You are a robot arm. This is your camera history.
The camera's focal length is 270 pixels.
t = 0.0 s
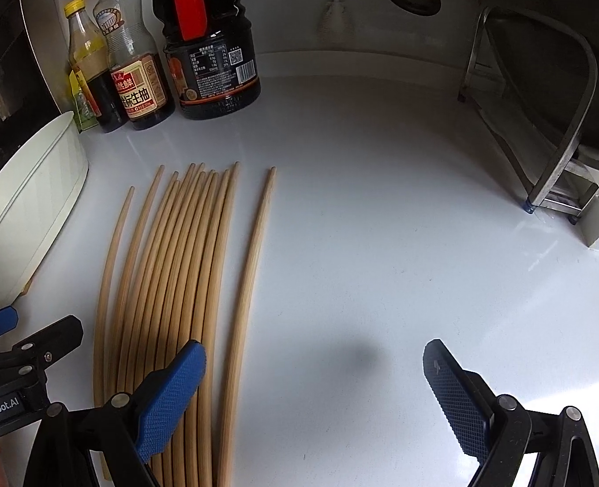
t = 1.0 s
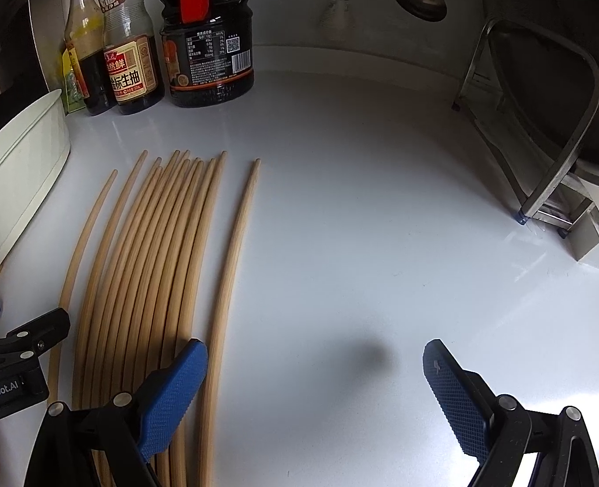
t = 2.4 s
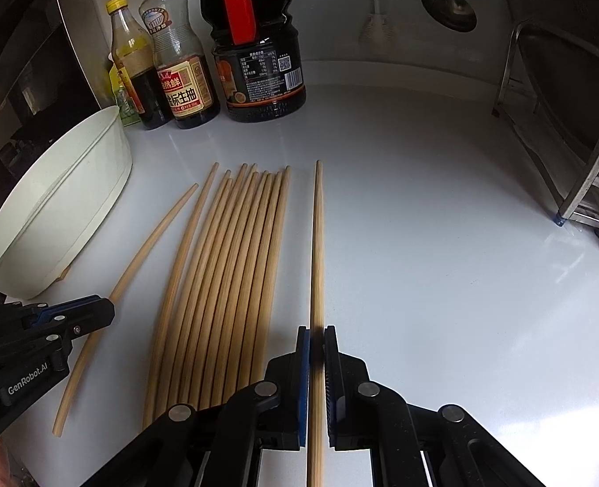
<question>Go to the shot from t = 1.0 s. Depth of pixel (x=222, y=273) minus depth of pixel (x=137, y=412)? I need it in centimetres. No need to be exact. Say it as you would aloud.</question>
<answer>eight centimetres</answer>
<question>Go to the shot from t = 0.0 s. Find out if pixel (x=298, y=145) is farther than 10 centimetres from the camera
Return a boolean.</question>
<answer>true</answer>
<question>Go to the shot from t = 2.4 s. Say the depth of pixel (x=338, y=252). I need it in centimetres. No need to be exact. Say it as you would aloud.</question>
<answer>seventeen centimetres</answer>
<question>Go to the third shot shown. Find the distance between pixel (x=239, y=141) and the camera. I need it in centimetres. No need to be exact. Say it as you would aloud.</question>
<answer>twenty-eight centimetres</answer>
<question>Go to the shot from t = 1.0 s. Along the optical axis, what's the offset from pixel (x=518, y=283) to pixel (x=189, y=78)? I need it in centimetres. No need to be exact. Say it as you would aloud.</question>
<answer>nine centimetres</answer>
